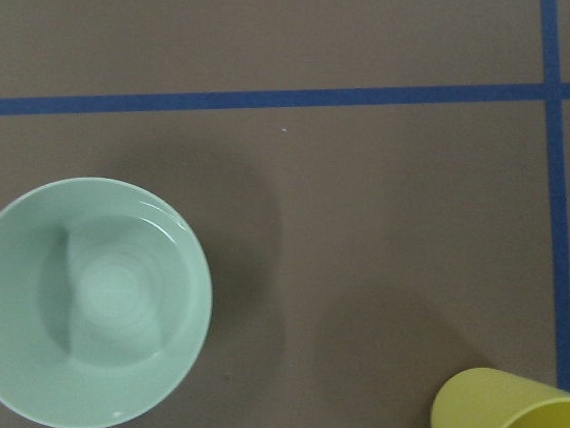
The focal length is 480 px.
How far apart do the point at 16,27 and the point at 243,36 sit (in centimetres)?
11.7

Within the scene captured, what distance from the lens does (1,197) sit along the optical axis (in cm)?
24.3

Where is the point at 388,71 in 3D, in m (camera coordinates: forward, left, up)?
(0.256, -0.055, 0.075)

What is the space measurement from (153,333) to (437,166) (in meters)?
0.173

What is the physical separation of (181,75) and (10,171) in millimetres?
101

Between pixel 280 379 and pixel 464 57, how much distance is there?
0.195 m

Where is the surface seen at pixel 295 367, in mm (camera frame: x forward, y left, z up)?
(251, -5, -79)

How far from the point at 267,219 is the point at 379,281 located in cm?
6.7

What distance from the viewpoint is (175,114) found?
250 millimetres

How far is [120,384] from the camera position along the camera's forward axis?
243 mm

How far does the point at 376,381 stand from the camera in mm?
257

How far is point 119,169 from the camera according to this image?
249mm

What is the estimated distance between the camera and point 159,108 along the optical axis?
249mm

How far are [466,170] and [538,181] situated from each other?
40mm

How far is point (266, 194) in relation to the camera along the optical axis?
0.250 meters

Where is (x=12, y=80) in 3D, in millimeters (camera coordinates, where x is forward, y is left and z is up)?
(244, 140, 69)

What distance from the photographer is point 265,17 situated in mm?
252

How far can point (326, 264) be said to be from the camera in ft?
0.827
